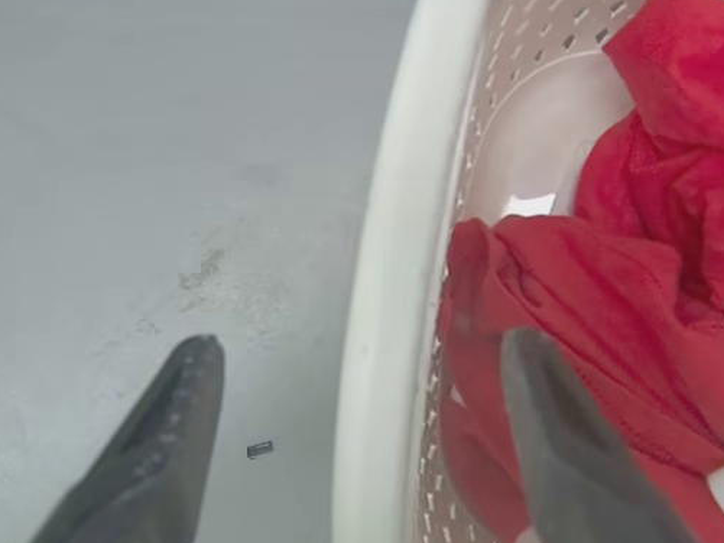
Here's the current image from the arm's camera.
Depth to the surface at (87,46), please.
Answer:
0.292 m.
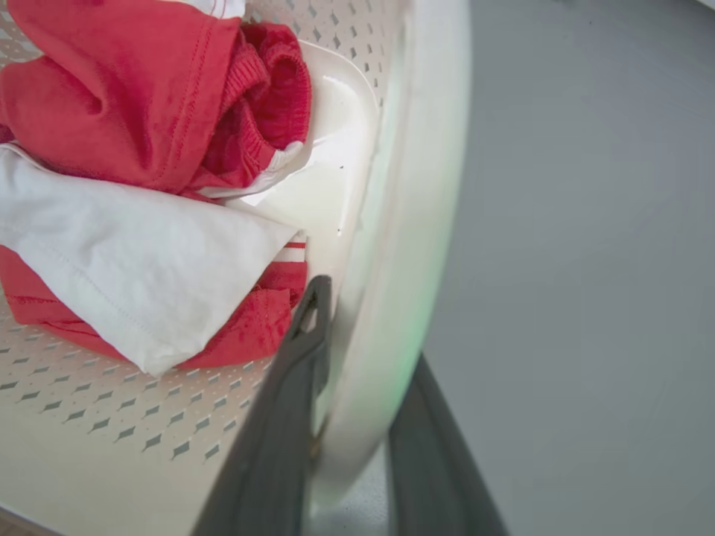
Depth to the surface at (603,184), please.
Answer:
0.302 m.
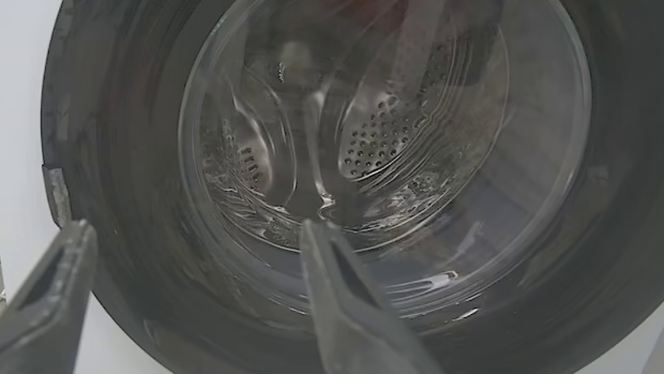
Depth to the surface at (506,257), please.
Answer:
0.475 m.
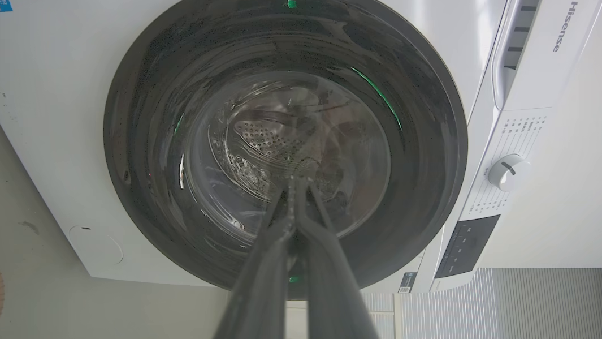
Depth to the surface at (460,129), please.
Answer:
0.338 m.
